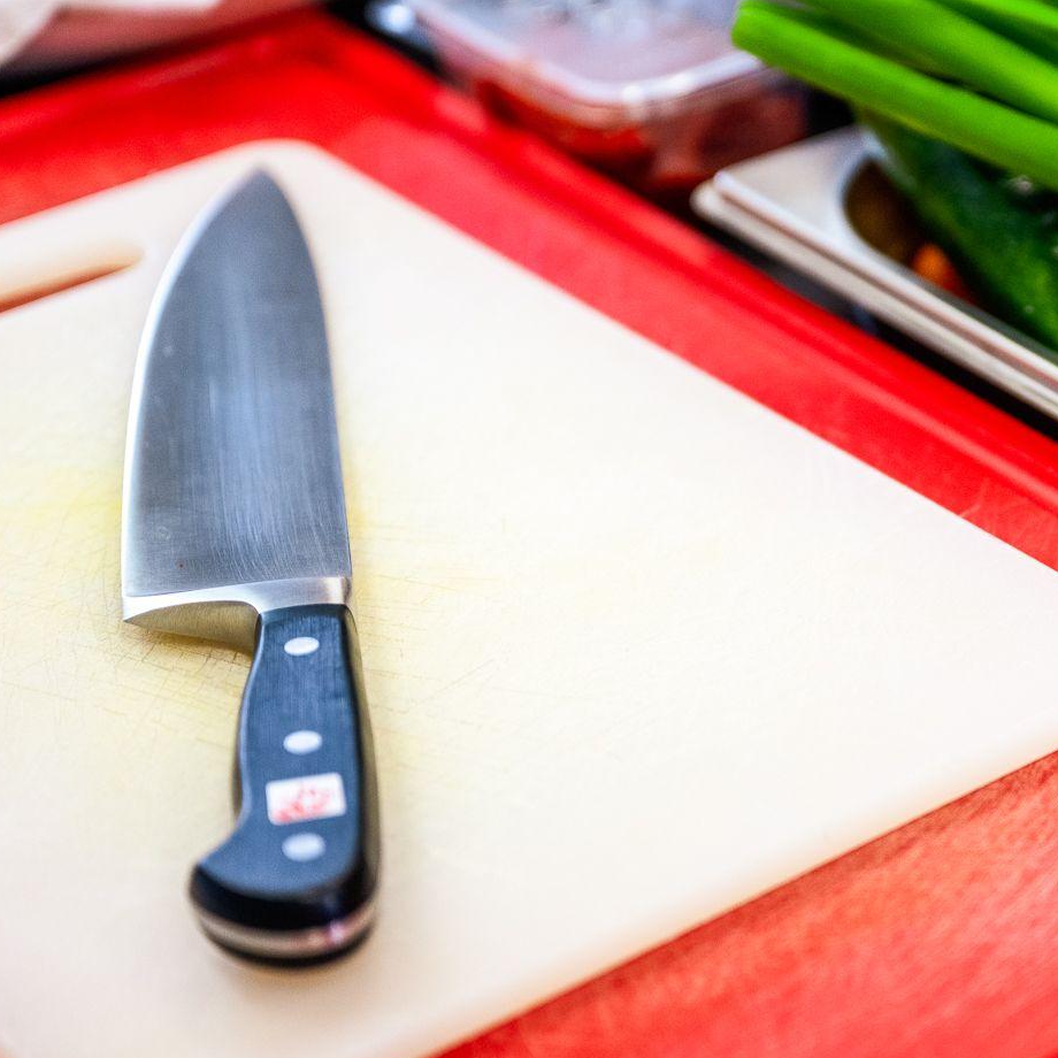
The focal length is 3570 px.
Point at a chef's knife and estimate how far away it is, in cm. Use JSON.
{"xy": [260, 566], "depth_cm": 75.5}
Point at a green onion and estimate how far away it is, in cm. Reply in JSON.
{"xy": [1019, 138], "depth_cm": 85.1}
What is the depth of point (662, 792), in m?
0.719
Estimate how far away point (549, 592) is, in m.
0.775
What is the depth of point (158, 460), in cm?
79.6
